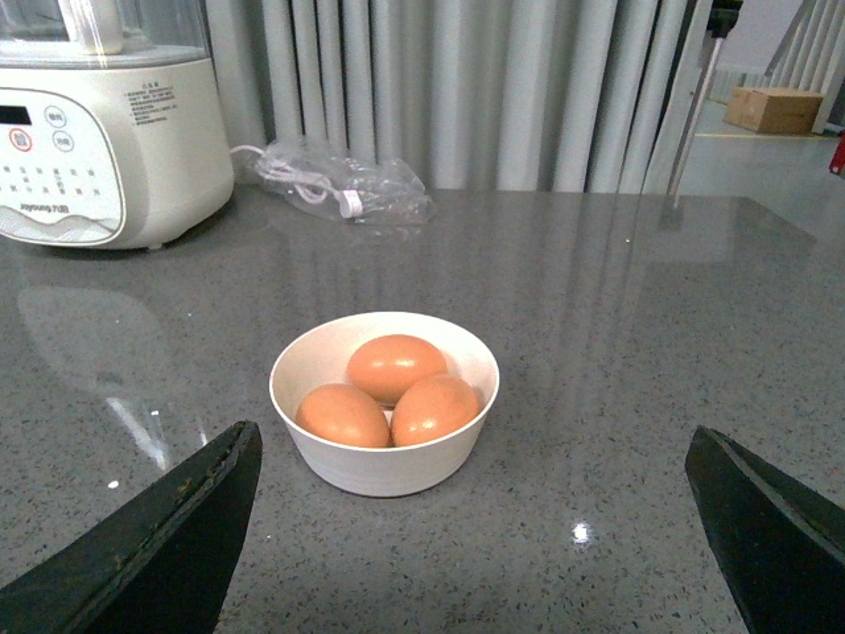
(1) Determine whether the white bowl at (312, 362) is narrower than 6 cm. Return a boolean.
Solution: false
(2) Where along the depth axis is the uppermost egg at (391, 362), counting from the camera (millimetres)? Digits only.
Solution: 296
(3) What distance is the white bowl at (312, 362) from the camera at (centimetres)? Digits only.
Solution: 30.1
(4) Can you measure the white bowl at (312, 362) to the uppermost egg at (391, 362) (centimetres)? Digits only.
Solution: 4.6
